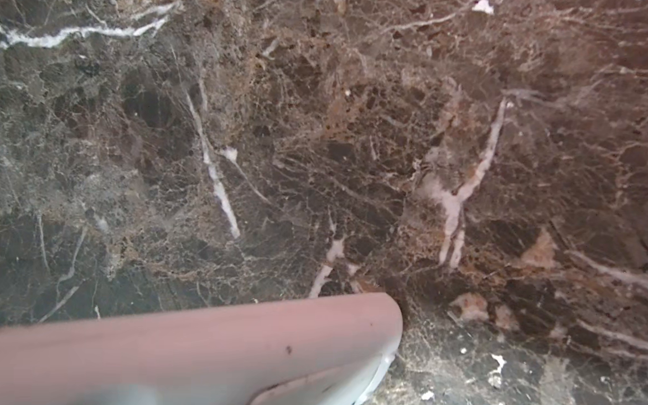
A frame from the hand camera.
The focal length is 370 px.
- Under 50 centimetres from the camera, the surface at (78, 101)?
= yes
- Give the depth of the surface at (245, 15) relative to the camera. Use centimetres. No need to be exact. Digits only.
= 22
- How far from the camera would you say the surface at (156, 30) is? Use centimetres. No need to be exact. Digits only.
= 25
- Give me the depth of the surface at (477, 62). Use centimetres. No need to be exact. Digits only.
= 16
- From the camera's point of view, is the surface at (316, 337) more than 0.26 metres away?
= no
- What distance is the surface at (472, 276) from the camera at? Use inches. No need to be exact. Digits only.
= 6
